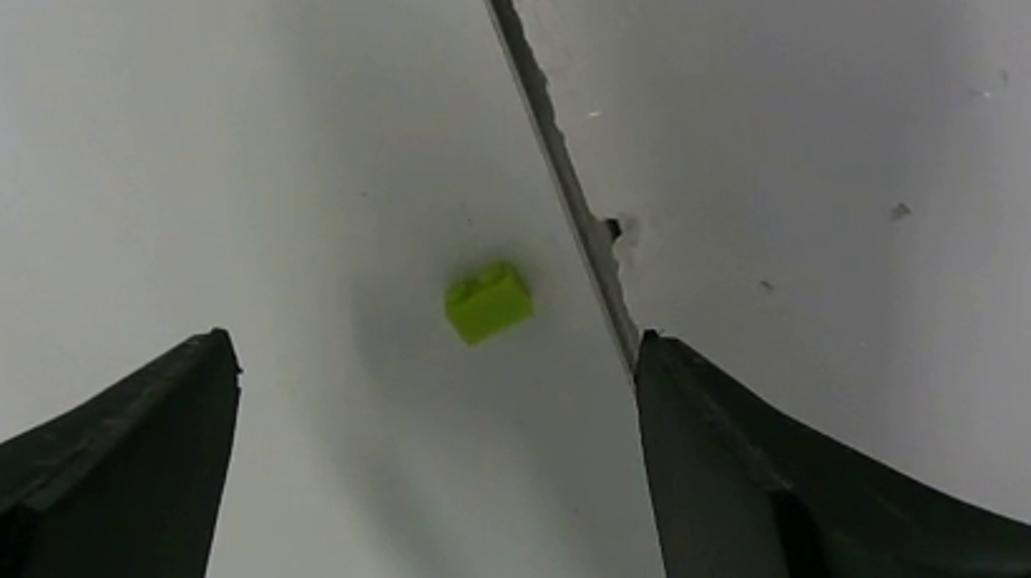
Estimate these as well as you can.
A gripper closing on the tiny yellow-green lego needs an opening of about 0.7 inches.
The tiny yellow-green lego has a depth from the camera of 7.8 inches.
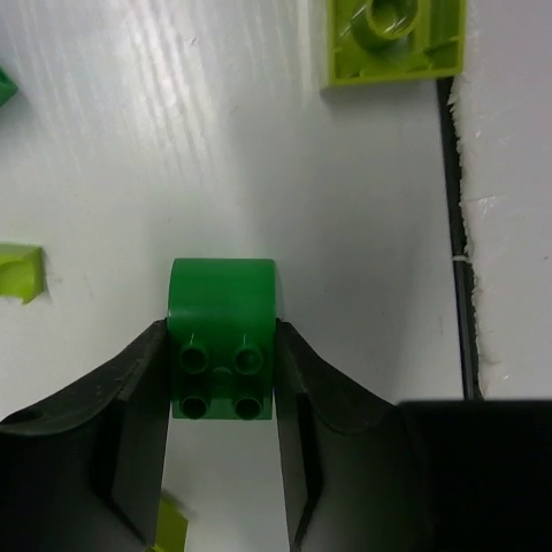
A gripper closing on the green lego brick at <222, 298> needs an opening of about 1.2 inches.
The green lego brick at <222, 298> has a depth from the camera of 5.2 inches.
